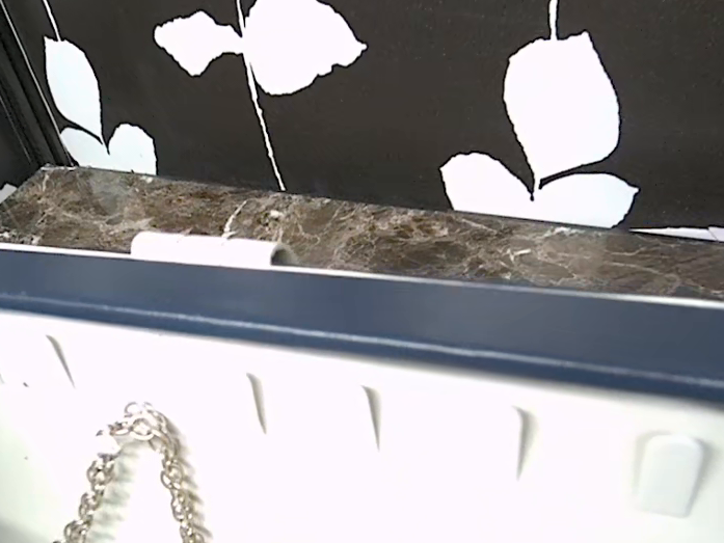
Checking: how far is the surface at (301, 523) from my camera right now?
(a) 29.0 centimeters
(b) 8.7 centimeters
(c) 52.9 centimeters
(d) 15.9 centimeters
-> d
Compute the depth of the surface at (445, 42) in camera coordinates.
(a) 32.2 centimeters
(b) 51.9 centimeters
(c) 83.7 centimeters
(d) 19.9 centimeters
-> b
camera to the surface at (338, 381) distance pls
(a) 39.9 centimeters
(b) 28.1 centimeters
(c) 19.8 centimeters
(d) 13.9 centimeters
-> d
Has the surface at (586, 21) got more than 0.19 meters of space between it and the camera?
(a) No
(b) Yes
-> b
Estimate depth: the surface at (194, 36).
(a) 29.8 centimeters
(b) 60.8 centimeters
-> b
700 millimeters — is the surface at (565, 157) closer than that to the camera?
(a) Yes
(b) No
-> a
